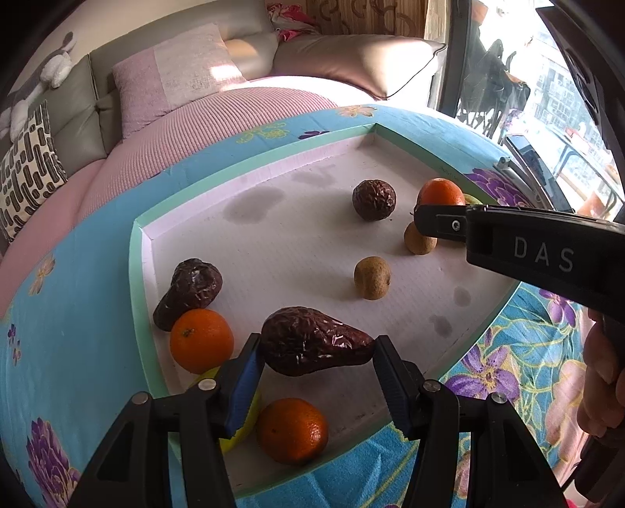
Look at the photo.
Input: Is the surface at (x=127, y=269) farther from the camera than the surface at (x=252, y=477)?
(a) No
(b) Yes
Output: b
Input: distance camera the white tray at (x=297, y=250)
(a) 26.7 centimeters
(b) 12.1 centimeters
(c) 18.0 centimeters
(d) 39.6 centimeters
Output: c
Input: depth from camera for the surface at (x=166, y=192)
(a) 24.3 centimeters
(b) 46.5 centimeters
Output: a
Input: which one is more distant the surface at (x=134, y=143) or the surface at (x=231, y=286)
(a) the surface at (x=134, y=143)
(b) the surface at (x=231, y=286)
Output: a
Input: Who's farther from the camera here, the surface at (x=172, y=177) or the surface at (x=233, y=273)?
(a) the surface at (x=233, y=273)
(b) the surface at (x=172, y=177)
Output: b
